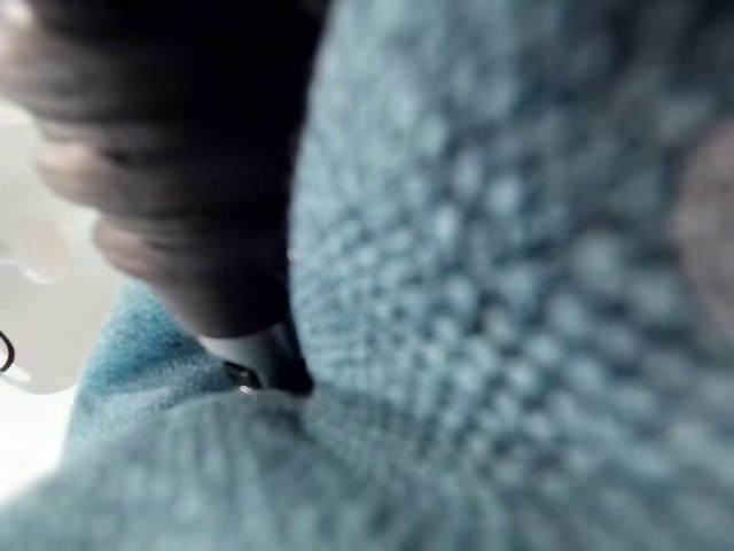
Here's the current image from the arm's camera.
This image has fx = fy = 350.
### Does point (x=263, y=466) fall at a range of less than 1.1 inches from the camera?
No

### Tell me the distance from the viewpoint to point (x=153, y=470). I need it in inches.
2.5 inches

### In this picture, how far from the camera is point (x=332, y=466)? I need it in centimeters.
6.4 centimeters

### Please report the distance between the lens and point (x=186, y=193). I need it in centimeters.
6.8 centimeters

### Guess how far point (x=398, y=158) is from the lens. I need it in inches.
2.3 inches

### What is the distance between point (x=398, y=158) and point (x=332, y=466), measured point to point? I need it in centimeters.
5.6 centimeters

